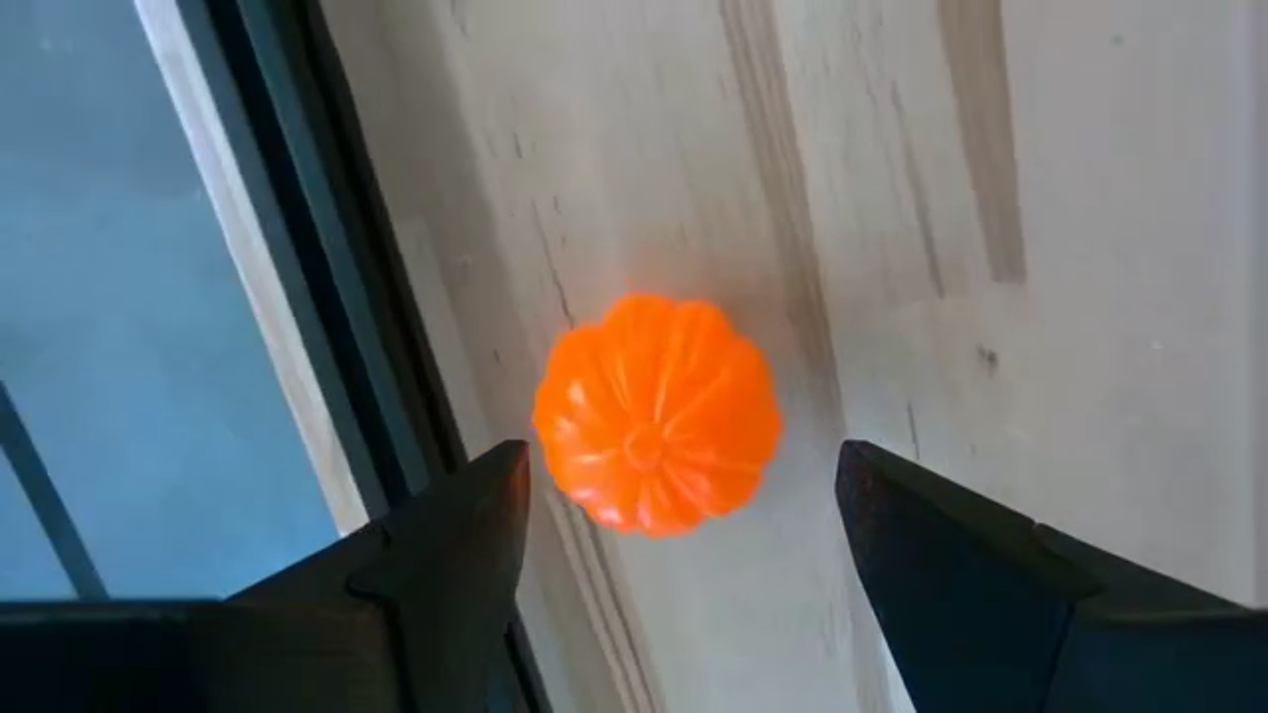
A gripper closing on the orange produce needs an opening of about 1.9 inches.
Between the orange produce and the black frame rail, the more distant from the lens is the black frame rail.
